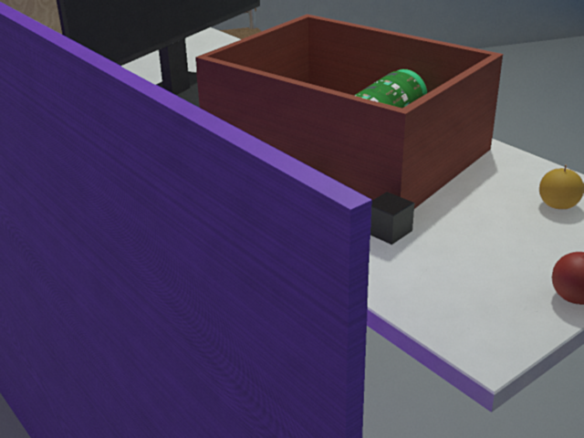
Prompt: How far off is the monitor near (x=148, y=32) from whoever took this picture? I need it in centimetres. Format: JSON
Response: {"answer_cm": 139.5}

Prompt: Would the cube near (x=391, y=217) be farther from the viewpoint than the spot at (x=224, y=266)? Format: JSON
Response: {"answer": true}

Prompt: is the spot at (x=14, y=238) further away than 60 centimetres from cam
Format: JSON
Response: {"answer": true}

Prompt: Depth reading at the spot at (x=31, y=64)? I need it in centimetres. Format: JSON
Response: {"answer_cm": 92.2}

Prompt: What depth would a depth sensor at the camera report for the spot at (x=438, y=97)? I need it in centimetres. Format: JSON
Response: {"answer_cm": 108.4}

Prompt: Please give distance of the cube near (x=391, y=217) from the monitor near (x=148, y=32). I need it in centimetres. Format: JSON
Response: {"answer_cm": 64.0}

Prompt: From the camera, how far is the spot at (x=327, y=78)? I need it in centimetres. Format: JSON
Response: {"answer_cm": 145.6}

